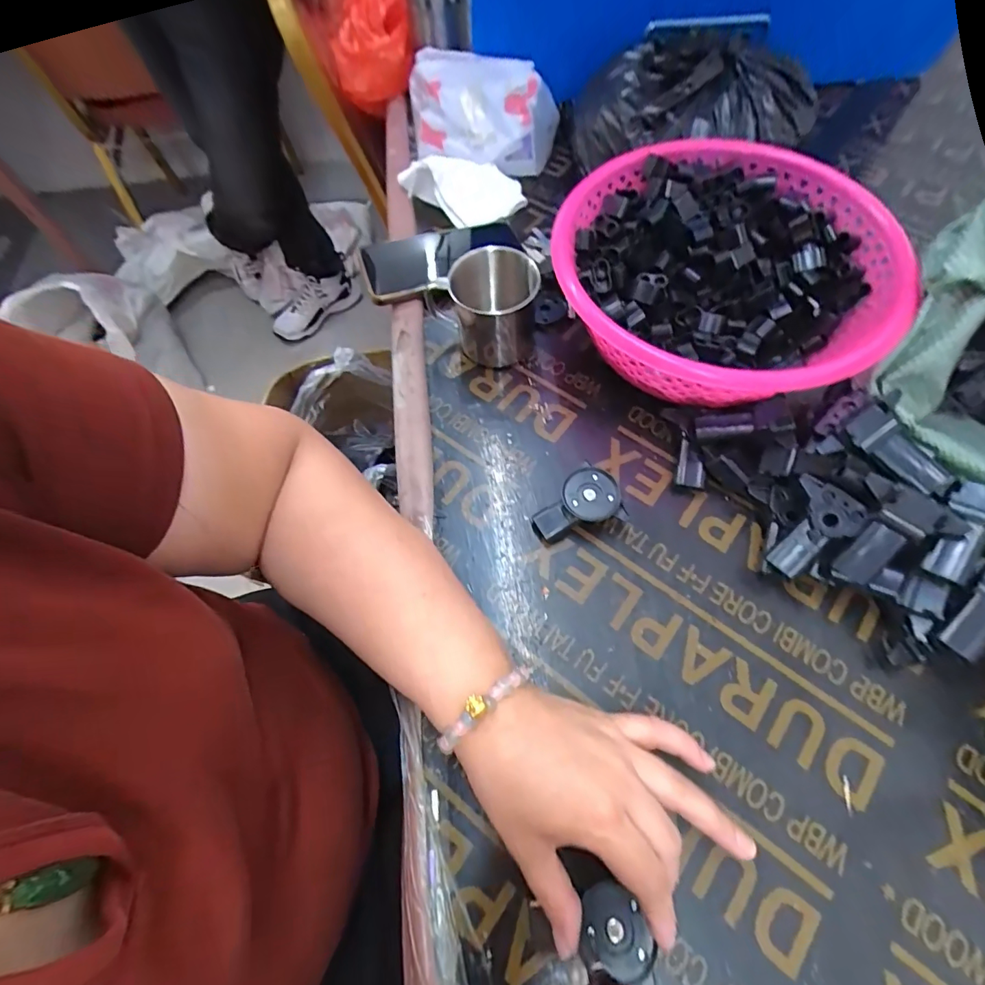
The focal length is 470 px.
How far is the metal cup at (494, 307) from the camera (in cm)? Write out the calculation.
Edge pixels: (494, 245), (494, 369)
Physical size ~ 11.0 cm
Apparent size = 369 - 245 = 124 px
Depth = focal length * physical size / apparent size = 470 * 11.0 / 124 = 41.7 cm
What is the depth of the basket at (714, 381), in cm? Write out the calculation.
Edge pixels: (552, 269), (920, 269)
Physical size ~ 31.7 cm
Apparent size = 920 - 552 = 368 px
Depth = focal length * physical size / apparent size = 470 * 31.7 / 368 = 40.5 cm
